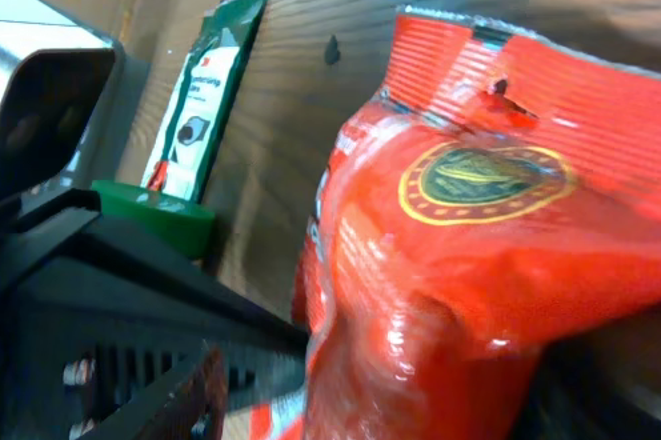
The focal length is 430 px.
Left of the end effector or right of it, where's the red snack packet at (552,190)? right
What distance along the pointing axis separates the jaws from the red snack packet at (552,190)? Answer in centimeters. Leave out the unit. 0.9
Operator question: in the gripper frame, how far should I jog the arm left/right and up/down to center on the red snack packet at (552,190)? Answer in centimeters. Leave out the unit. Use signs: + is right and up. (4.0, 4.0)
